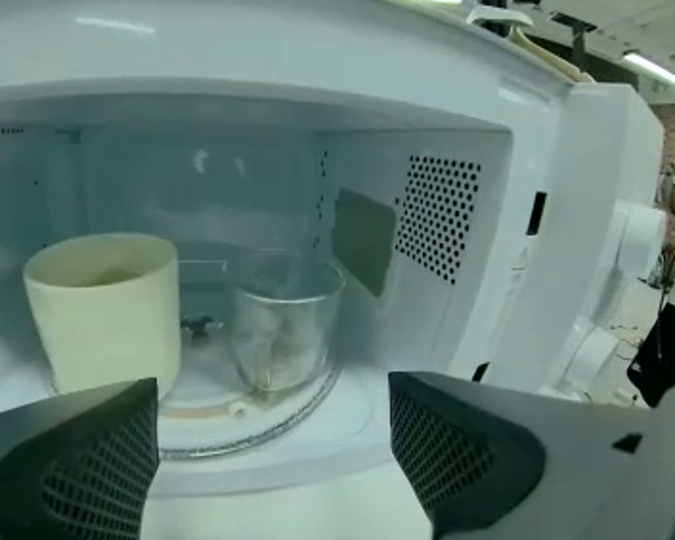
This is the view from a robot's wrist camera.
1. Hey, which is nearer the camera, pixel x=343, y=184 or the cup at x=106, y=311?
The cup at x=106, y=311 is in front.
2. How far back from the lens is pixel x=410, y=152? Round it.
Somewhere near 18 cm.
3. How much larger is the depth of pixel x=43, y=307 than that of pixel x=119, y=39? Round it.
It's 5 cm farther away.
4. Estimate the distance between the camera and pixel x=488, y=265. Round it.
Depth: 14 cm.
5. Quick one: depth of pixel x=521, y=232? Round it.
The depth is 14 cm.
